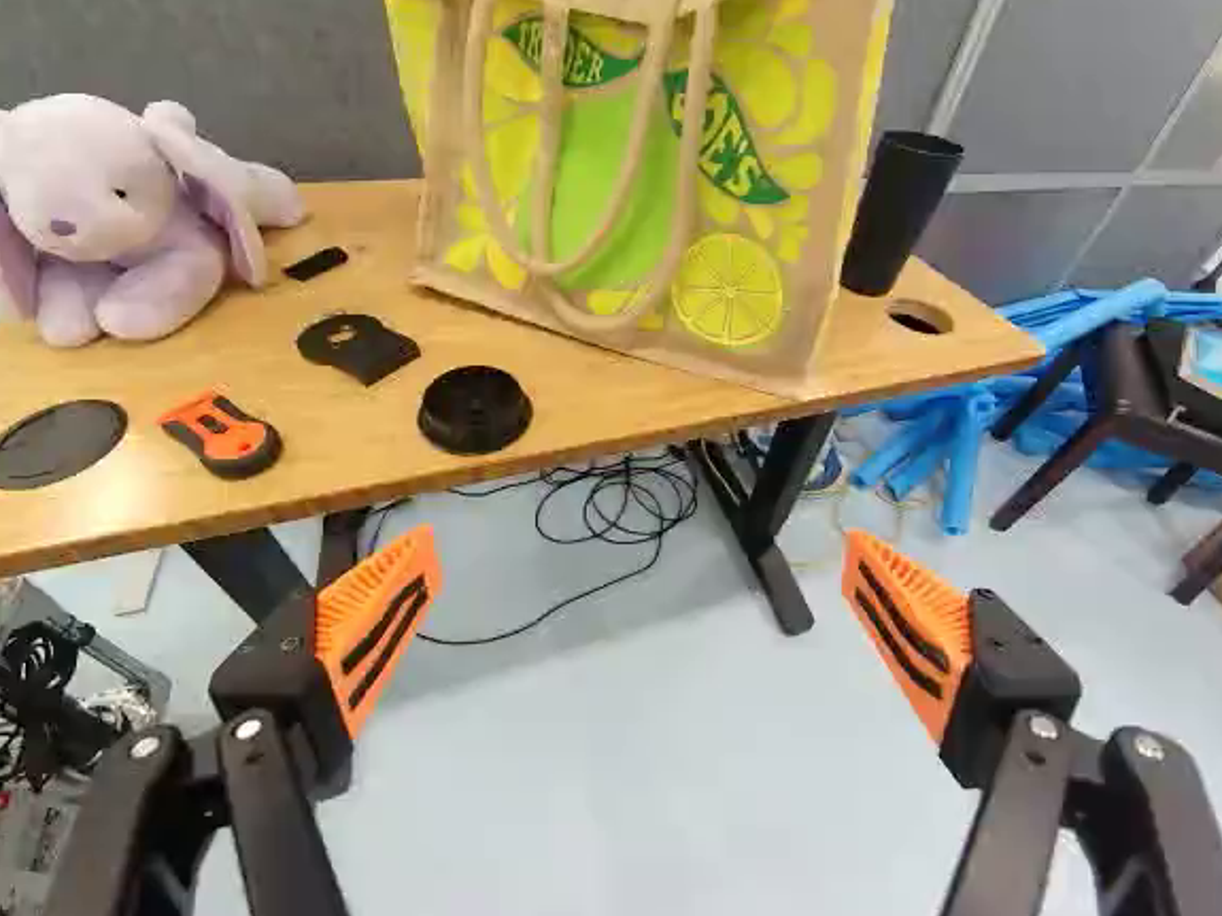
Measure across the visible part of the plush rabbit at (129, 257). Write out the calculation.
True size ~ 19.1 cm
Edges: (120, 105), (135, 341)
Size in pixels = sqrt((135 - 120)**2 + (341 - 105)**2) = 236 px
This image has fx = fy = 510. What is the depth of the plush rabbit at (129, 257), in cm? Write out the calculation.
Distance from the camera = focal length * true size / size in pixels = 510 * 19.1 / 236 = 41.3 cm
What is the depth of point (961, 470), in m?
1.225
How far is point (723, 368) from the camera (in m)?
0.490
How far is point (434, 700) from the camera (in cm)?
91.0
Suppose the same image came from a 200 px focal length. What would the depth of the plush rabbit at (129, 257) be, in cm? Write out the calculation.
Distance from the camera = focal length * true size / size in pixels = 200 * 19.1 / 236 = 16.2 cm
